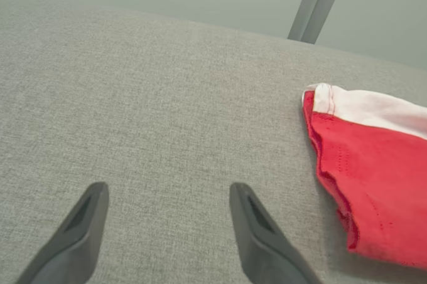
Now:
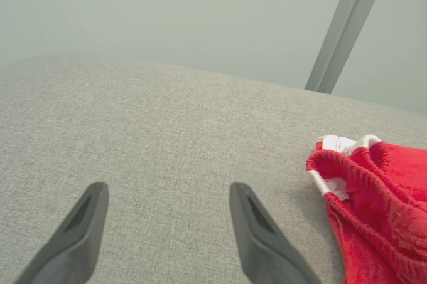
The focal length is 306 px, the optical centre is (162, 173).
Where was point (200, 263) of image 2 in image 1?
[157, 229]
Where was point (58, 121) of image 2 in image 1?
out of view
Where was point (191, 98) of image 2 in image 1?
[156, 44]
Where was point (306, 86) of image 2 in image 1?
[287, 40]
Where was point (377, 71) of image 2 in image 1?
[360, 23]
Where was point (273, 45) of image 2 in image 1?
out of view
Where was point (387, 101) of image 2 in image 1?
[369, 56]
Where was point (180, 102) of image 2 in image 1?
[144, 49]
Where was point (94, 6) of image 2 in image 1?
out of view
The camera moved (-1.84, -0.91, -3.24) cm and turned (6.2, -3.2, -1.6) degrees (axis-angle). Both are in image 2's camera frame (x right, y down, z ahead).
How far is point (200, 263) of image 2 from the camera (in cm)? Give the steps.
Match in image 1: (157, 229)
Lens distortion: small
Without the rotation = (157, 229) rotated by (-6.2, 3.2, 1.6) degrees = (172, 264)
Shift in x = 172 - 200 = -28 px
Pixels from centre = 172 - 162 = 10 px
Depth = (focal length × move right - pixels from centre × move ahead) / shift = (306 × (-1.84) - 10 × (-3.24)) / (-28) = (-563.04 - (-32.4)) / (-28) = -530.64 / (-28) = 19.0 cm
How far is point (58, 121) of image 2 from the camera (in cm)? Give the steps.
Match in image 1: out of view, so can't triangulate
Depth by eye ≈ 29.4 cm
